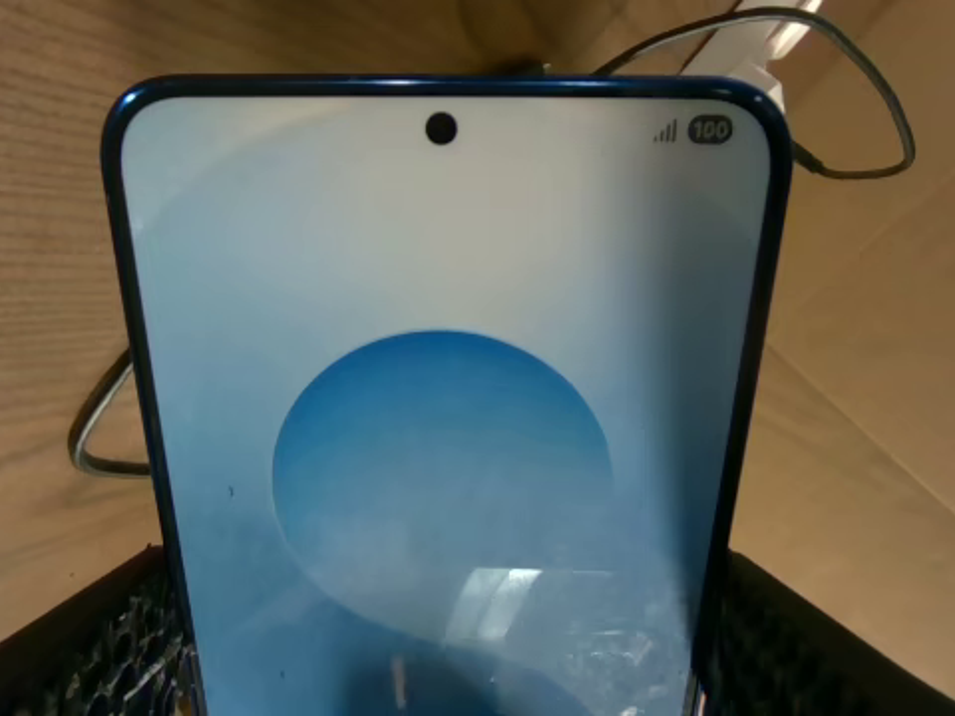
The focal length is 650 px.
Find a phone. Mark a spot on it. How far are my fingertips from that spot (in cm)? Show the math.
Where the fingertips would meet: at (443, 587), depth ≈ 9.5 cm
Phone: at (448, 265), depth ≈ 7.2 cm
Ahead = object depth - fingertip depth = 7.2 - 9.5 = -2.3 cm
Right of the fingertips ≈ 0.1 cm
Down from the fingertips ≈ -4.4 cm
Straight-line distance = sqrt(ahead^2 + right^2 + down^2) = sqrt((-2.3)^2 + 0.1^2 + (-4.4)^2) = 5.0 cm
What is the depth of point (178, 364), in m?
0.08
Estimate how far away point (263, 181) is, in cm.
7.0
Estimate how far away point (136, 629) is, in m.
0.08
